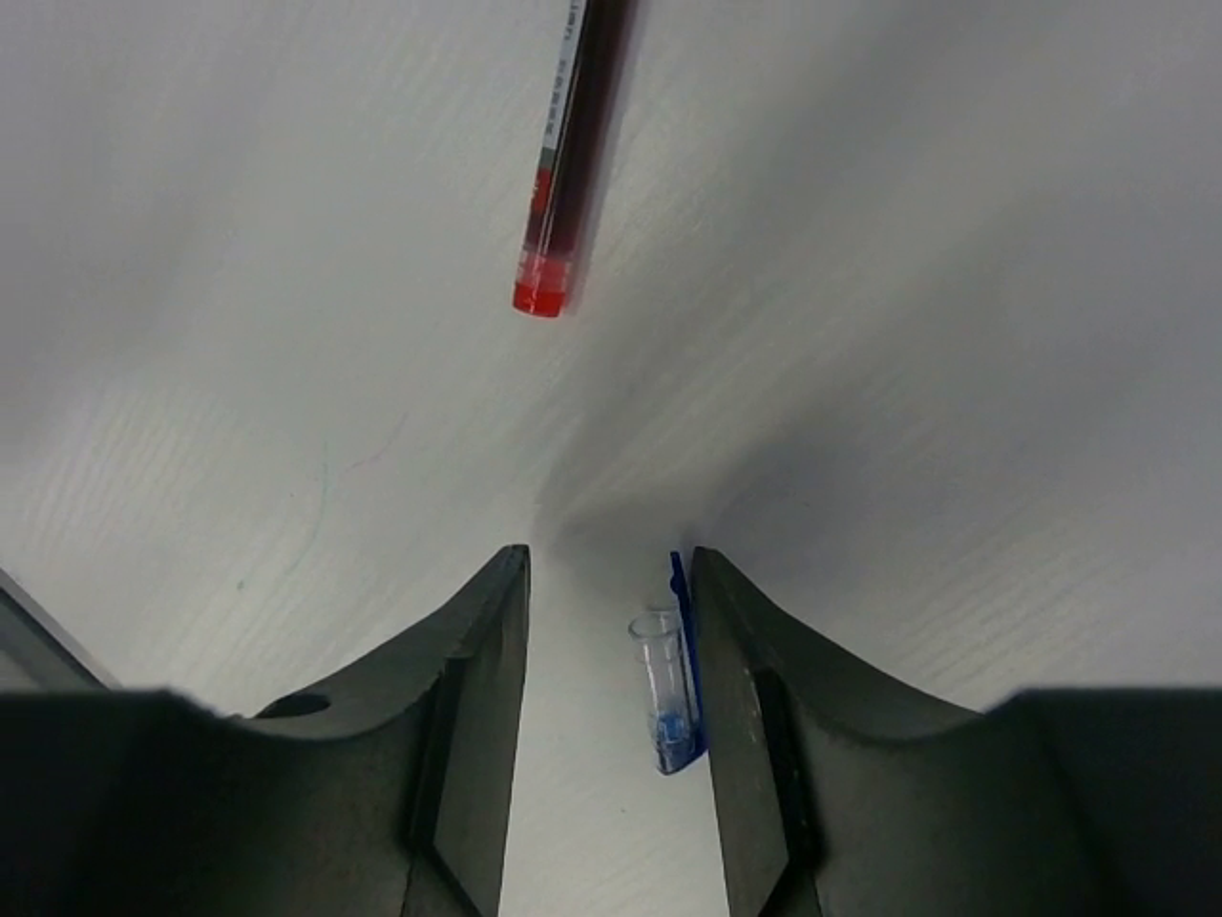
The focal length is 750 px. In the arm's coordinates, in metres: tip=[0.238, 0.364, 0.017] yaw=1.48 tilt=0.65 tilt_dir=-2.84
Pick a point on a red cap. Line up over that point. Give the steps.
Red cap: at (541, 291)
Where the gripper would land: (617, 553)
Error right in the image ≈ -0.012 m
Error up in the image ≈ 0.052 m
Image right, in the arm's axes = (cos(yaw), sin(yaw)) = (cos(1.48), sin(1.48)) = (0.091, 0.996)
Image up, in the arm's axes = (-sin(yaw), cos(yaw)) = (-0.996, 0.091)
Move = error right × image right + error up × image up = -0.012 × (0.091, 0.996) + 0.052 × (-0.996, 0.091) = (-0.053, -0.007) m
Goal = tip + move = (0.238, 0.364) + (-0.053, -0.007) = (0.185, 0.357) m
Length of the move = √((-0.053)² + (-0.007)²) = 0.053 m
Lined up before moving (within 0.02 m)? 0.053 ≥ 0.02, so no
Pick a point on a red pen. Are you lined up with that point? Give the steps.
Red pen: at (562, 161)
Where the gripper would land: (617, 553)
Error right in the image ≈ -0.007 m
Error up in the image ≈ 0.074 m
Image right, in the arm's axes = (cos(yaw), sin(yaw)) = (cos(1.48), sin(1.48)) = (0.091, 0.996)
Image up, in the arm's axes = (-sin(yaw), cos(yaw)) = (-0.996, 0.091)
Move = error right × image right + error up × image up = -0.007 × (0.091, 0.996) + 0.074 × (-0.996, 0.091) = (-0.074, 0.000) m
Goal = tip + move = (0.238, 0.364) + (-0.074, 0.000) = (0.164, 0.364) m
Length of the move = √((-0.074)² + 0.000²) = 0.074 m
Lined up (within 0.02 m)? 0.074 ≥ 0.02, so no
